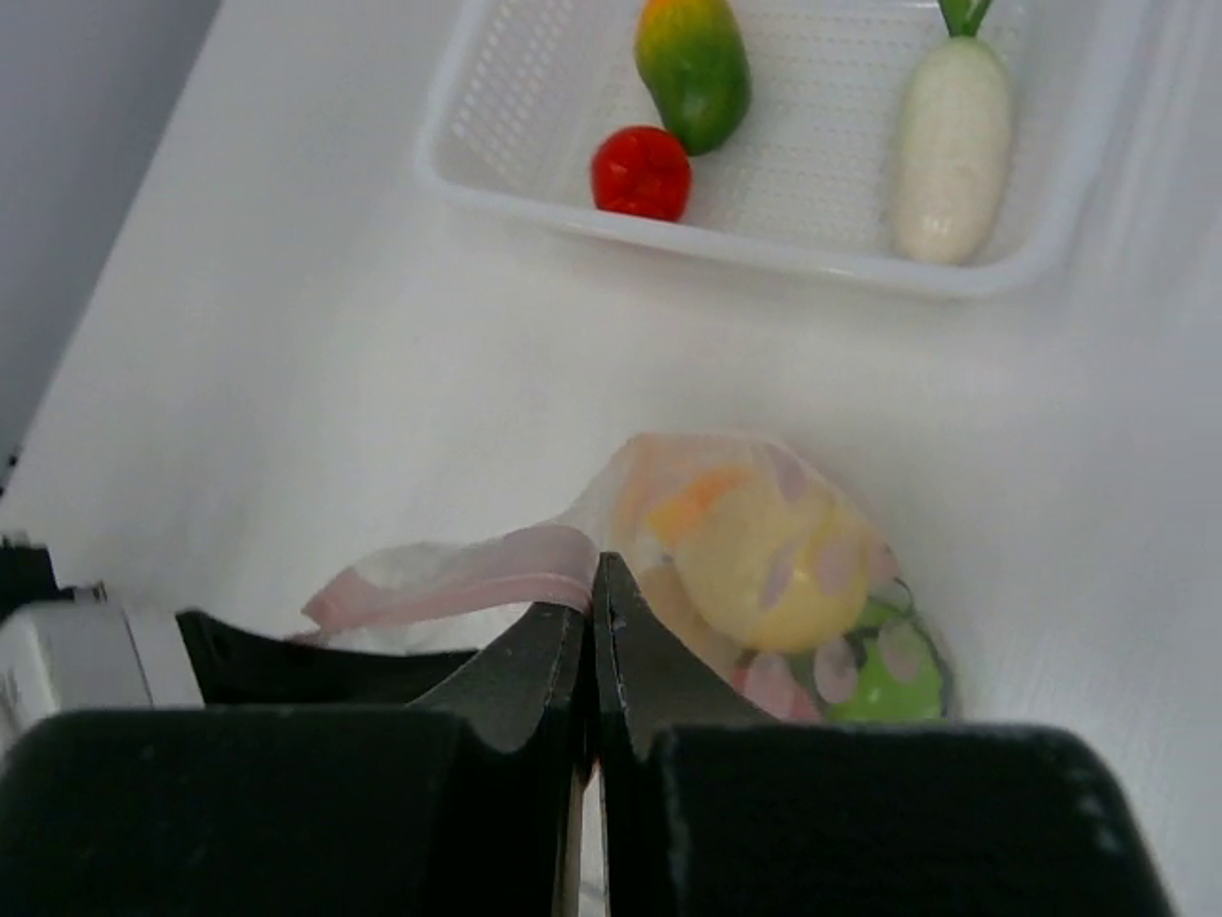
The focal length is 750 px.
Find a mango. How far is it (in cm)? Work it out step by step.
Pixel: (694, 67)
Opposite edges: (646, 85), (745, 57)
Size in pixels = √((745 − 646)² + (85 − 57)²) = 103 px
True size ≈ 6.1 cm
Depth = focal length × true size / size in pixels = 750 × 6.1 / 103 = 44.4 cm
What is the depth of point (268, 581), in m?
0.533
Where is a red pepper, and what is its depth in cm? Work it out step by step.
Pixel: (642, 167)
Opposite edges: (593, 162), (691, 179)
Size in pixels = √((691 − 593)² + (179 − 162)²) = 99 px
True size ≈ 5.9 cm
Depth = focal length × true size / size in pixels = 750 × 5.9 / 99 = 44.7 cm
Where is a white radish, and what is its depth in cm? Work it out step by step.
Pixel: (957, 115)
Opposite edges: (900, 125), (1010, 137)
Size in pixels = √((1010 − 900)² + (137 − 125)²) = 111 px
True size ≈ 5.6 cm
Depth = focal length × true size / size in pixels = 750 × 5.6 / 111 = 37.8 cm
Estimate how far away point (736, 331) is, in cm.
45.9
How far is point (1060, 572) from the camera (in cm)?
37.5
